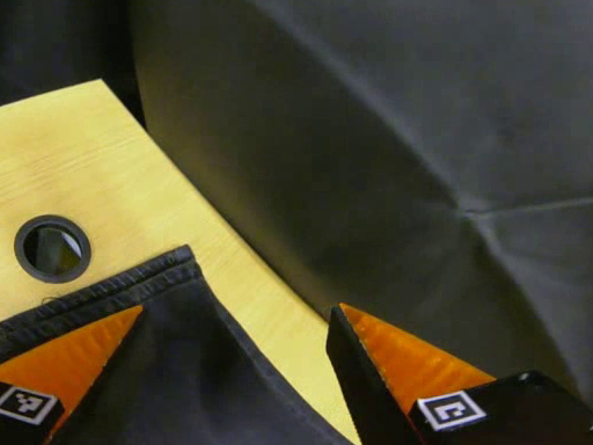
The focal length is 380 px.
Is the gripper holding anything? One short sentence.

No, its fingers are apart with nothing gripped between them.

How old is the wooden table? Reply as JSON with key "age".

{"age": "can't tell from the photo"}

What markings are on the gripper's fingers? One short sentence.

They have square black-and-white tag markers on them.

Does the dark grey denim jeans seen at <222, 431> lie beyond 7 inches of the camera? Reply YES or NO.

YES

